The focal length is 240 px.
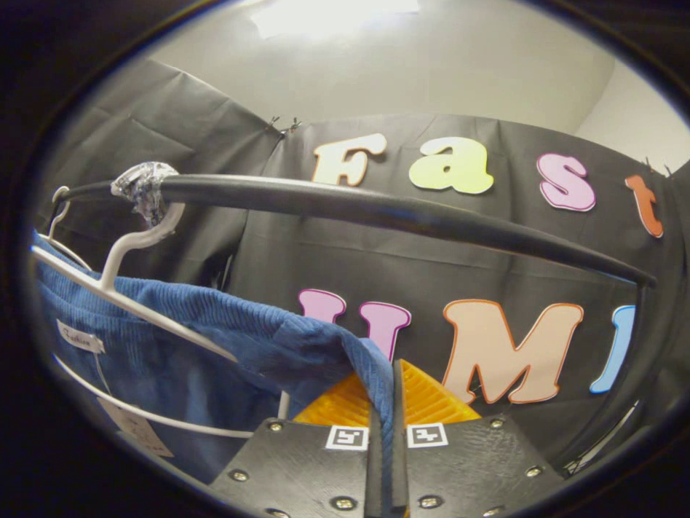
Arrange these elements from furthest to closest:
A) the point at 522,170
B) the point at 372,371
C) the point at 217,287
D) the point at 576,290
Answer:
the point at 217,287 > the point at 522,170 > the point at 576,290 > the point at 372,371

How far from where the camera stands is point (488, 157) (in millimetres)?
529

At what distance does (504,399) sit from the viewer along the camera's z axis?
1.110 feet

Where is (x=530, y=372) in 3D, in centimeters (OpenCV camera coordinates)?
(39.7, 28.9, 32.8)

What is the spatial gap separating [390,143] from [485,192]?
0.380 m

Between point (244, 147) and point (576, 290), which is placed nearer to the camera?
point (576, 290)

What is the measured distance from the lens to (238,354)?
0.401ft

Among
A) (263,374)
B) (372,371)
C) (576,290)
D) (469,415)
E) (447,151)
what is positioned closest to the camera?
(469,415)

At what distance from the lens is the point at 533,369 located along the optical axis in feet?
1.073

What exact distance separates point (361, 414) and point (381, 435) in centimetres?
1.6

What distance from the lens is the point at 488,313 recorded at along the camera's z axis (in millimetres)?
391

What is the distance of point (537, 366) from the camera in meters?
0.324

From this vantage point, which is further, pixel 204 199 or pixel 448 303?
pixel 448 303

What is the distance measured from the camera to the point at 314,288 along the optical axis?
57.5 cm

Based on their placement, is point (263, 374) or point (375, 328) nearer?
point (263, 374)

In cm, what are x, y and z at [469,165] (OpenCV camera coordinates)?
(34.2, -30.8, 54.1)

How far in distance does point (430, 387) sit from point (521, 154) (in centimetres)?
77.0

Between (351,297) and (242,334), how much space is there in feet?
1.374

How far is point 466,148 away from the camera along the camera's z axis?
1.863 ft

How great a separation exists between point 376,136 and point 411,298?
0.644 m

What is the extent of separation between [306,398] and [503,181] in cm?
67.2

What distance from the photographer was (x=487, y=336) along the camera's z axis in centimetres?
38.4

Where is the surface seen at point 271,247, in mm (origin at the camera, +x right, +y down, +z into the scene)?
(-227, -41, 684)
